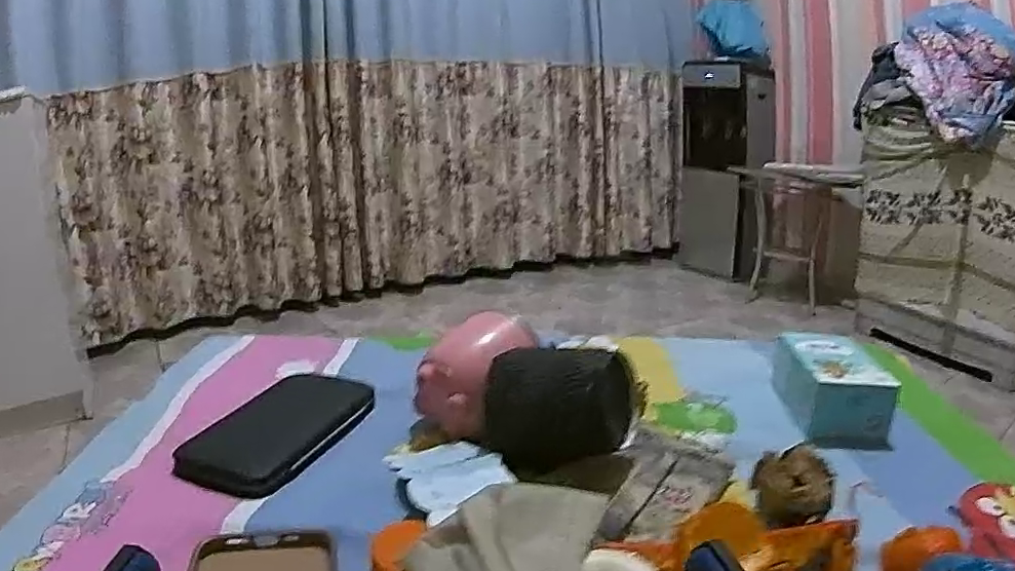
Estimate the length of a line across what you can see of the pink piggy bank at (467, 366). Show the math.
Actual size ~ 8.9 cm
Endpoints: (428, 424), (504, 314)
Size in the image = sqrt((504 - 428)**2 + (424 - 314)**2) = 134 px
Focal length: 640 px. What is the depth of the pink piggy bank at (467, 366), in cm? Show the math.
Distance from the camera = focal length * actual size / size in the image = 640 * 8.9 / 134 = 42.5 cm
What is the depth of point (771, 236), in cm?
246.2
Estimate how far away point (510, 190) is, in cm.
268.4
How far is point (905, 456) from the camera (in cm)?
34.6
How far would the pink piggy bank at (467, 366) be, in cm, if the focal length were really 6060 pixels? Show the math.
Distance from the camera = focal length * actual size / size in the image = 6060 * 8.9 / 134 = 402.5 cm
